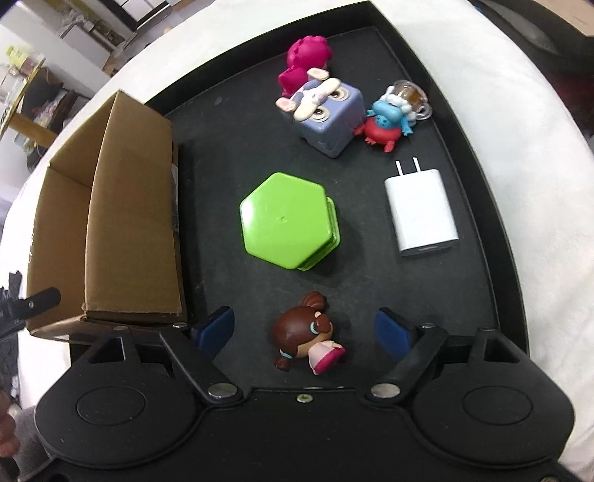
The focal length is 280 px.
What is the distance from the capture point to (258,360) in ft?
0.584

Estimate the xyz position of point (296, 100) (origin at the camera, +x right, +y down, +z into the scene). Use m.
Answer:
(-0.005, -0.100, 0.172)

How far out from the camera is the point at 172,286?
17.4 cm

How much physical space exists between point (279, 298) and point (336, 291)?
39 mm

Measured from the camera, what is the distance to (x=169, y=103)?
0.883ft

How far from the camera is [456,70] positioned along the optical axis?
0.172 m

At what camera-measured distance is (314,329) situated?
14.1 centimetres

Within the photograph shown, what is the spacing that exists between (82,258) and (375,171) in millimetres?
291

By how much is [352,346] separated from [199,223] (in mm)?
155

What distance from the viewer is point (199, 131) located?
9.93 inches

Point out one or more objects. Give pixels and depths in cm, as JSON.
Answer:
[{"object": "black tray", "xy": [493, 237], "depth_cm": 13.1}, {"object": "purple cube toy", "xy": [327, 111], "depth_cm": 16.4}, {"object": "green hexagonal box", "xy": [287, 220], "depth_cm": 14.0}, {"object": "white charger plug", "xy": [419, 213], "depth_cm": 14.7}, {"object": "red-blue crab toy", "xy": [388, 118], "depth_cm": 16.7}, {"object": "small brown-haired doll", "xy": [306, 342], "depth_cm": 14.1}]

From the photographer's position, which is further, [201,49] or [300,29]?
[201,49]

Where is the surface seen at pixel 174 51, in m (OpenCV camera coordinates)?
(-0.230, -0.347, 0.363)

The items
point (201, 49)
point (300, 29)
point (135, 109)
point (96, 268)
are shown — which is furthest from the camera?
point (201, 49)

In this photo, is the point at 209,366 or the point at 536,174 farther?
the point at 536,174

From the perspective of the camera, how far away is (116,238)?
0.461 ft

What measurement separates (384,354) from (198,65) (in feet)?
1.359

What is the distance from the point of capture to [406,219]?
5.88 inches
